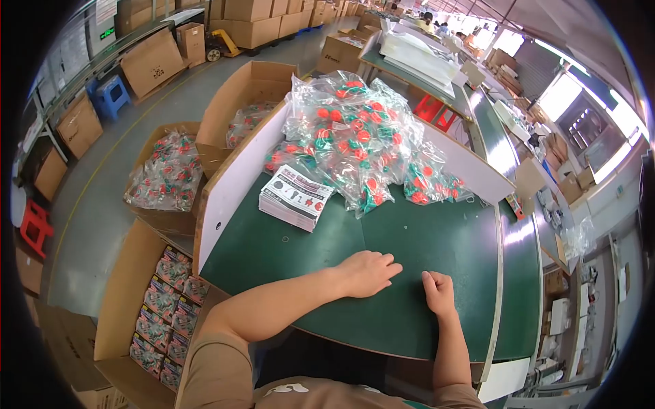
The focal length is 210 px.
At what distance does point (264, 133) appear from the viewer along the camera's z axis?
0.397m

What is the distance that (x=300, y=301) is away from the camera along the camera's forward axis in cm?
30.7

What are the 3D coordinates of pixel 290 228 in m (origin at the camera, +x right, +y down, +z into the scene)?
(-0.094, 0.053, 0.438)

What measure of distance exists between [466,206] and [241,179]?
68.6cm

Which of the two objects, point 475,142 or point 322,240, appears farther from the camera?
point 475,142

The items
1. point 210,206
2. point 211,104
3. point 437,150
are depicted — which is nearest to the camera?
point 210,206

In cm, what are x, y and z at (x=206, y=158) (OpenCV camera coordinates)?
(-50.0, -17.7, 69.3)

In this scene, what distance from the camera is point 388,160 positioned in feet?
1.579

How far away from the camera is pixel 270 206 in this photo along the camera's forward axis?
42.0 centimetres

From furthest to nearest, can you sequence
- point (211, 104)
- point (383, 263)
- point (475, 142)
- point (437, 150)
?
point (475, 142) → point (211, 104) → point (437, 150) → point (383, 263)

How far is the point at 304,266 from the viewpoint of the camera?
43.1 centimetres

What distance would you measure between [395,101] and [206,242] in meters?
0.582

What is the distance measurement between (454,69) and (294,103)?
4.268ft

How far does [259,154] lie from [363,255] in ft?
0.984

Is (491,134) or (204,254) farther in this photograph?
(491,134)

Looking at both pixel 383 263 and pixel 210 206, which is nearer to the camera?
pixel 210 206

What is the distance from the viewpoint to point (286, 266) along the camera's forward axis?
0.422 metres

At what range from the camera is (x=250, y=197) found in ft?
1.477

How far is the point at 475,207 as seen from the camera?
639 millimetres

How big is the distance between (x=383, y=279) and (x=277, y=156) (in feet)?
1.146

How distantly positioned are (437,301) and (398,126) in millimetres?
411

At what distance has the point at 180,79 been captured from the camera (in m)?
2.154

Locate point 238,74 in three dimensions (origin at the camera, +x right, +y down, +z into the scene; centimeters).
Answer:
(-53.5, -72.1, 91.7)
